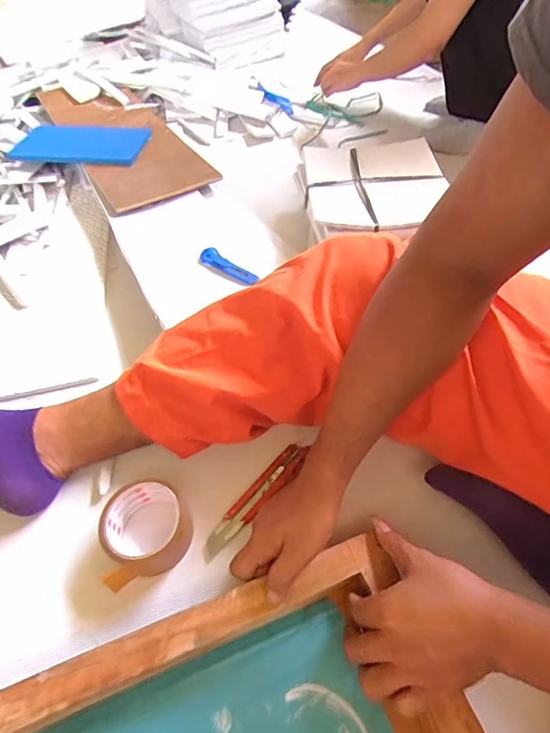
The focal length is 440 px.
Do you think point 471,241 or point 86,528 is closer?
point 471,241

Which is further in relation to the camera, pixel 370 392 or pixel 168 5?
pixel 168 5

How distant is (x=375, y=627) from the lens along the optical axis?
0.37 m

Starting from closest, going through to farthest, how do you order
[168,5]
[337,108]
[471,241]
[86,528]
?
[471,241] → [86,528] → [337,108] → [168,5]

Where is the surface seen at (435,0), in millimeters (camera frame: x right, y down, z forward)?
(261, -593, 705)

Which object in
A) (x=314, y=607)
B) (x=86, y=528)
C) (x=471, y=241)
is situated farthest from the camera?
(x=86, y=528)

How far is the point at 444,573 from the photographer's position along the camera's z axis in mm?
368

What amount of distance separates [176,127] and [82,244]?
471mm

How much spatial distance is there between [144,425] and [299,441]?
19.8 centimetres

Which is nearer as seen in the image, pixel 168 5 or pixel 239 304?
pixel 239 304

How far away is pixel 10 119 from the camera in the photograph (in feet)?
3.75

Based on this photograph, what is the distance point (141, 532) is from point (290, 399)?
0.759 feet

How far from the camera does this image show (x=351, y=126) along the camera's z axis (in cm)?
104.5

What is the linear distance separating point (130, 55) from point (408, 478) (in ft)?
4.46

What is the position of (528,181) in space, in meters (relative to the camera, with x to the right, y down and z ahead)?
(0.167, -0.122, 0.287)

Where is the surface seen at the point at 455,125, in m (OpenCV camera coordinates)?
(0.390, -0.520, 0.939)

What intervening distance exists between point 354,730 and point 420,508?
0.718ft

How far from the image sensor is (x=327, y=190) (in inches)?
30.19

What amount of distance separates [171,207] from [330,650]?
761mm

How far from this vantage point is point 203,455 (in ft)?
1.84

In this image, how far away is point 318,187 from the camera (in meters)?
0.77

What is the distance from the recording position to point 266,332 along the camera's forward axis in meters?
0.48

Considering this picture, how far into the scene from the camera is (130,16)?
6.135ft
